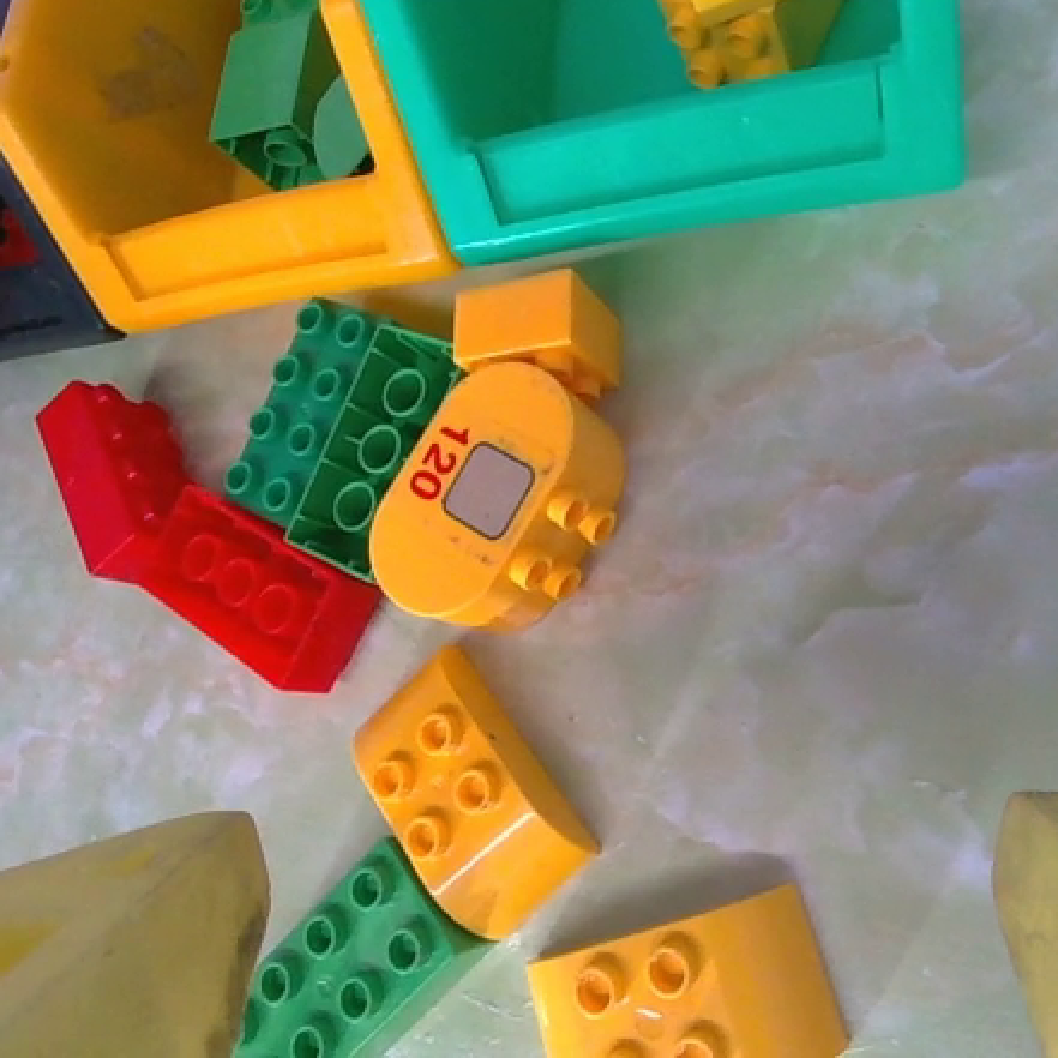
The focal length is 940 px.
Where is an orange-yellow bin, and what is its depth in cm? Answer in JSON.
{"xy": [121, 15], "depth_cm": 27.9}
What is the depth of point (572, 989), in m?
0.185
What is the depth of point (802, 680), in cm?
20.5
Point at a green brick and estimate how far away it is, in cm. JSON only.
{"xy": [377, 951], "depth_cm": 20.7}
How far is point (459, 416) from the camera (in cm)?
22.1
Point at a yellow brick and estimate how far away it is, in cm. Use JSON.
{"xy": [478, 816], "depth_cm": 20.5}
